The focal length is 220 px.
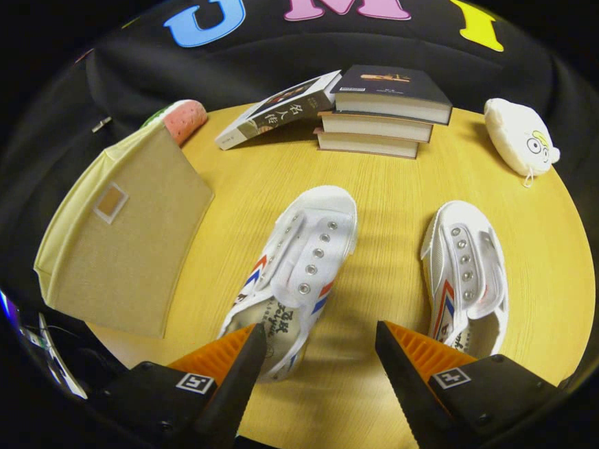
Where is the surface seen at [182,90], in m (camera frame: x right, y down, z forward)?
(-0.460, -0.589, 0.620)

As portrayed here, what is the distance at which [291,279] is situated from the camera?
6.83 inches

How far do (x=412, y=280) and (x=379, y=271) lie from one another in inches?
1.44

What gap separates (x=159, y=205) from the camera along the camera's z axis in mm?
243

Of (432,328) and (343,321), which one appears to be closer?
(432,328)

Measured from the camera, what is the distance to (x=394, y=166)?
311 millimetres

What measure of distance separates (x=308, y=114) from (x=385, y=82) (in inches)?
5.60

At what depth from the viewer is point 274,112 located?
32.3 centimetres

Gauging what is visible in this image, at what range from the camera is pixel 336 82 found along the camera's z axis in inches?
11.84

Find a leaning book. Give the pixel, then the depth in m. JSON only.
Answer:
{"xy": [278, 109], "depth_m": 0.317}

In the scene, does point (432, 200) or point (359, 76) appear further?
point (359, 76)

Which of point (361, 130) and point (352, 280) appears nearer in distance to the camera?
point (352, 280)

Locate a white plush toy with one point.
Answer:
[518, 143]

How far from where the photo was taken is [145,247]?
224 millimetres

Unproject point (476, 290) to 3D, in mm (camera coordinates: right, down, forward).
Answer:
(133, 56, 125)

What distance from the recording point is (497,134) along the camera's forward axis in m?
0.242

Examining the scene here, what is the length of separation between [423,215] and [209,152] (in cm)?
46.4

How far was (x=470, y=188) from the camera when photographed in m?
0.254

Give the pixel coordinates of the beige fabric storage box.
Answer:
(123, 243)

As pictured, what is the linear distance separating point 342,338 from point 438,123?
33.2cm
